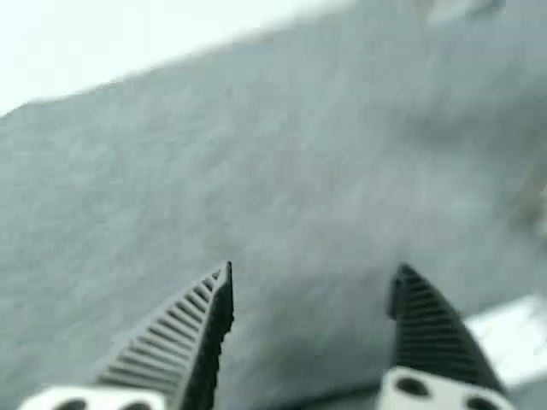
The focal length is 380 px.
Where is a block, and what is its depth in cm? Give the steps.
Pixel: (514, 337)
Opposite edges: (503, 305), (530, 381)
Span in pixels = sqrt((530 - 503)**2 + (381 - 305)**2) = 81 px
Actual span ~ 3.8 cm
Depth = focal length * actual span / span in pixels = 380 * 3.8 / 81 = 17.8 cm
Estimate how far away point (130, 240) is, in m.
0.270
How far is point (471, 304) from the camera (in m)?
0.208
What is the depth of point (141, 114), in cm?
36.5
